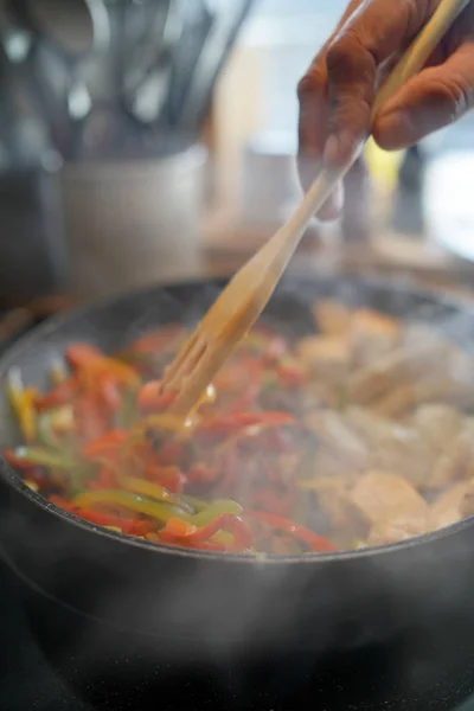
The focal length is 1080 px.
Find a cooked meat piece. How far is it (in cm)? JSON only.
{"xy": [399, 371], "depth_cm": 68.8}
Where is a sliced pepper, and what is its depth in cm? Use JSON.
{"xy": [129, 504], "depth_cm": 53.8}
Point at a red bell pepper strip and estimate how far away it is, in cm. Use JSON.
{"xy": [108, 519], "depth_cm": 53.1}
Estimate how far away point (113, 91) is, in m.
0.918
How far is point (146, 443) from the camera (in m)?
0.584
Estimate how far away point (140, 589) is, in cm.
48.9
